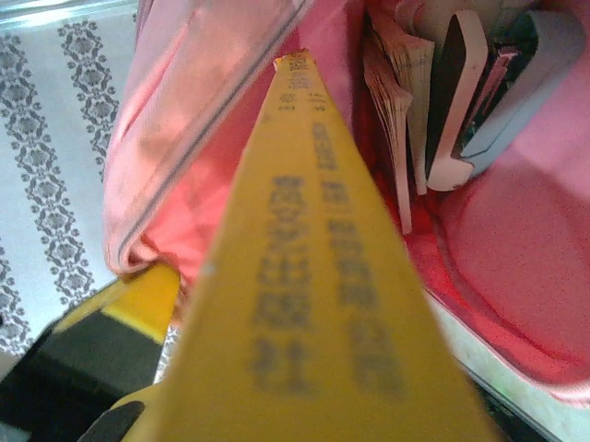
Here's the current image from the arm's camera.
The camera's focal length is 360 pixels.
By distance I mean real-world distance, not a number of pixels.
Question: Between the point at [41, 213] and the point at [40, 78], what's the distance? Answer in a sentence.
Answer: From the point at [41, 213] to the point at [40, 78] it is 24.7 centimetres.

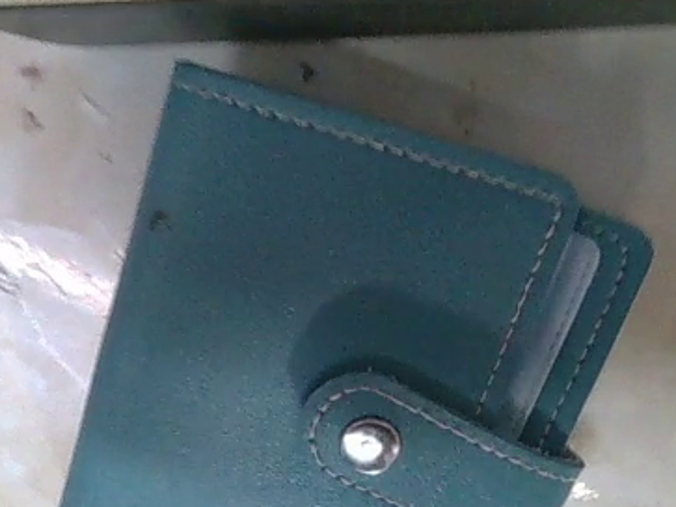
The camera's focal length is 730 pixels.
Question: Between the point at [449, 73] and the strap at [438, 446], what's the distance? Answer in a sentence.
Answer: From the point at [449, 73] to the strap at [438, 446] it is 6.0 centimetres.

